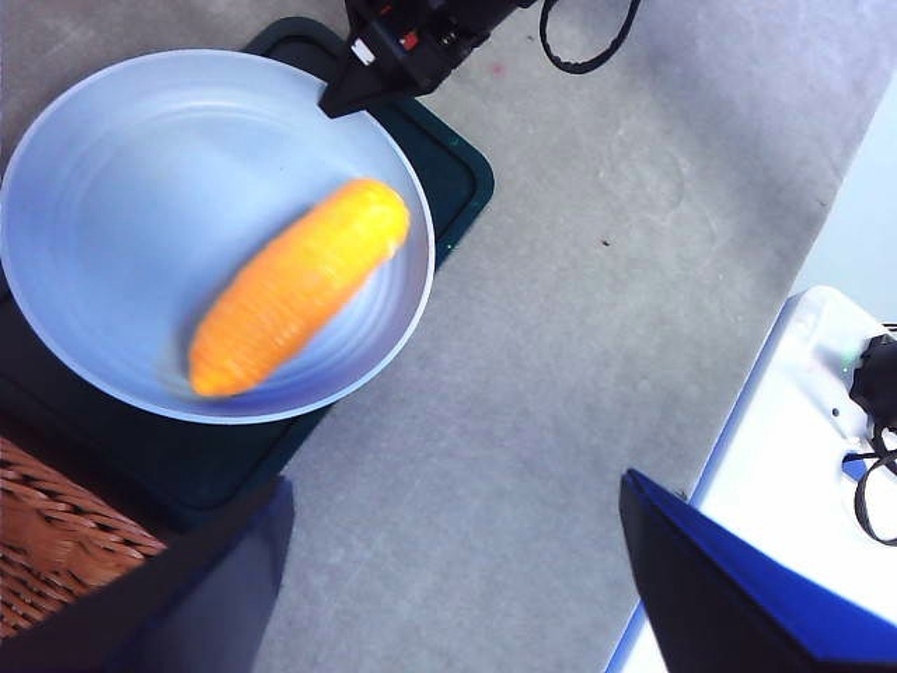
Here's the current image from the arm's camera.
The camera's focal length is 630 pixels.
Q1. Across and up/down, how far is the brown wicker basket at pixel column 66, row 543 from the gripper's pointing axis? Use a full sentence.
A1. It's 161 millimetres left and 99 millimetres down in the gripper's frame.

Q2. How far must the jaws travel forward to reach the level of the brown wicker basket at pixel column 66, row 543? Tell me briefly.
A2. Looks like 110 millimetres.

